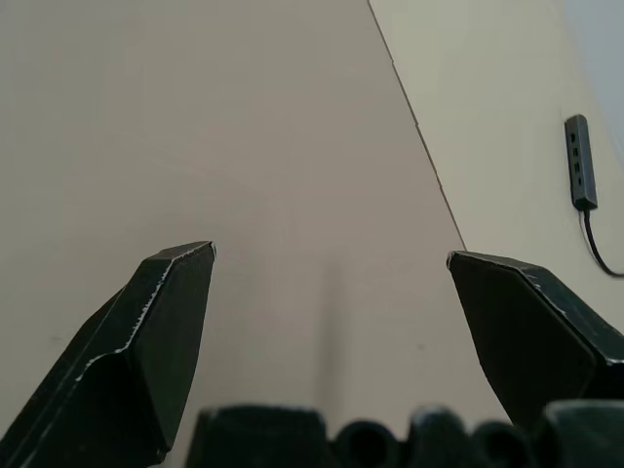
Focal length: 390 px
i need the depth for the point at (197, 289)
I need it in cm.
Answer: Around 8.7 centimetres
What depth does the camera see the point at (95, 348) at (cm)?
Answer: Around 5.6 centimetres
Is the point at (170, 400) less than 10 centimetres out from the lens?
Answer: Yes
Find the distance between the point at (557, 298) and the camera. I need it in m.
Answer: Around 0.066 metres
